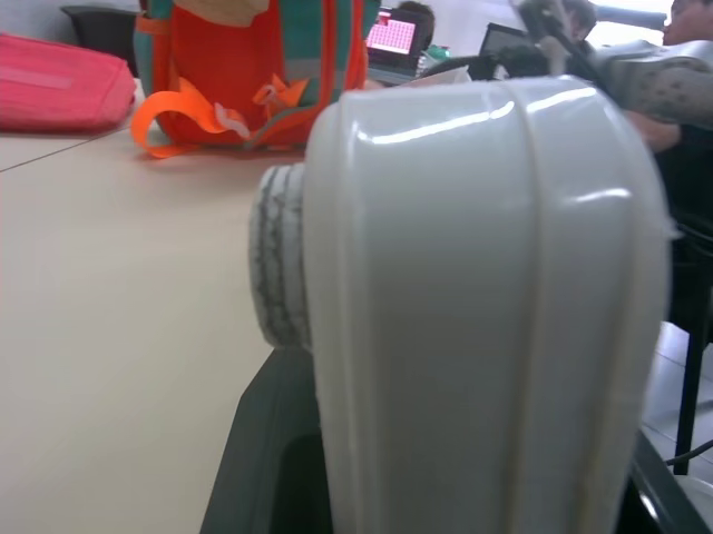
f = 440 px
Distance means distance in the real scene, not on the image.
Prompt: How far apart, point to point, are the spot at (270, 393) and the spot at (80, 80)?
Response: roughly 0.524 metres

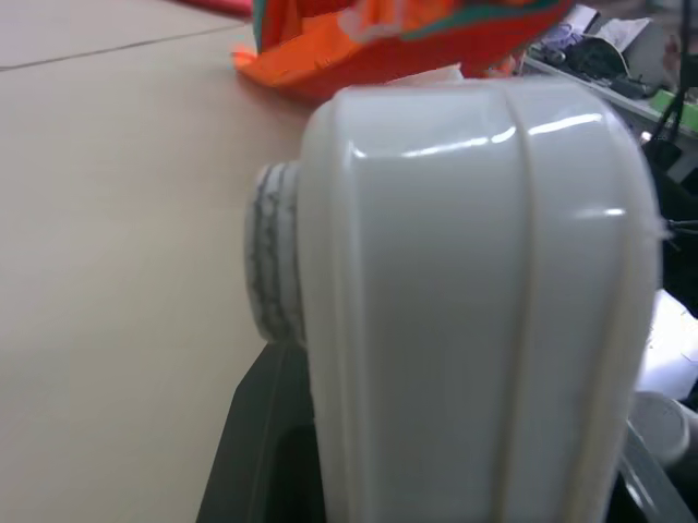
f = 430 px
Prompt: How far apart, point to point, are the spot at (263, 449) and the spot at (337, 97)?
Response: roughly 0.048 metres

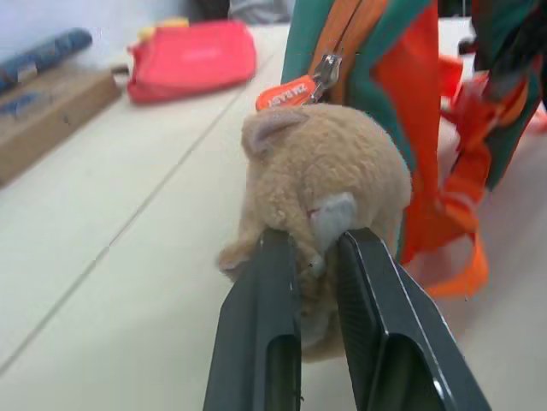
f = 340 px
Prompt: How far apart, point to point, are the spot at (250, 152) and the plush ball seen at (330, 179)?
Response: roughly 0.027 metres

